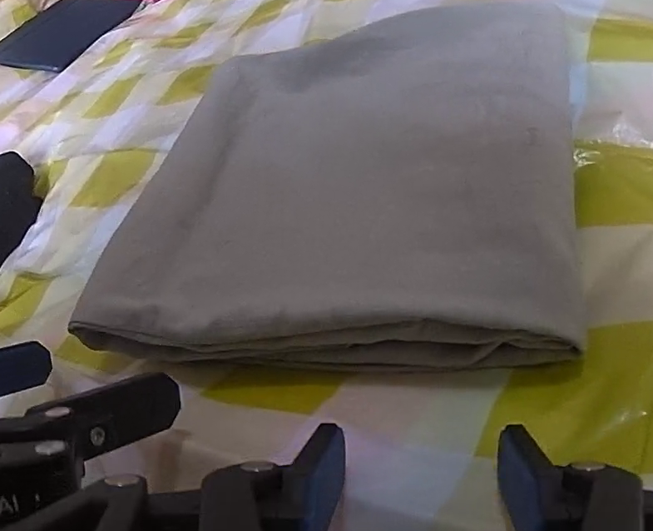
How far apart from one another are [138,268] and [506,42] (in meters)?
0.208

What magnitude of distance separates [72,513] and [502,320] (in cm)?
13.2

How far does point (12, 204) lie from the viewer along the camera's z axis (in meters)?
0.448

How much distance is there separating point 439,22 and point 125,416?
0.875 ft

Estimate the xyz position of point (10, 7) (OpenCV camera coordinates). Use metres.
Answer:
(-0.498, -0.394, 0.805)

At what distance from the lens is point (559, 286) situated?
0.181 metres

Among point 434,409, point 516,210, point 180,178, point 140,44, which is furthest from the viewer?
point 140,44

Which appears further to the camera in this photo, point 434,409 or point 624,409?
point 434,409

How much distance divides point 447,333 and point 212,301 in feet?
0.290

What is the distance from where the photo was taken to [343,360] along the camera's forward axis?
0.209 metres

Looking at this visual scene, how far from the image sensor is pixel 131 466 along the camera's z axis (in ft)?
0.697

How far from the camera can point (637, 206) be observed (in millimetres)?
220

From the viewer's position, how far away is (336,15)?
1.448 ft

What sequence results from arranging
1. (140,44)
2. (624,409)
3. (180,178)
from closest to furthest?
(624,409)
(180,178)
(140,44)

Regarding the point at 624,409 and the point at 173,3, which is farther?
the point at 173,3

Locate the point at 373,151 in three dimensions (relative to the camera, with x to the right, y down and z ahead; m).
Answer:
(0.020, -0.050, 0.267)

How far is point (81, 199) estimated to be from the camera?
1.353 feet

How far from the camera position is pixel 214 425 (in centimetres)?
21.3

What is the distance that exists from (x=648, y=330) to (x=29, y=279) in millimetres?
355

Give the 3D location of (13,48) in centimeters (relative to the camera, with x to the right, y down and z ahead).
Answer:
(-45.0, -30.3, 75.8)

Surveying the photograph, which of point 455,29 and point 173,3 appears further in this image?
point 173,3

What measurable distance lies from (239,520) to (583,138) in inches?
9.32

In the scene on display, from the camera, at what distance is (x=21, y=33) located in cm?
79.3
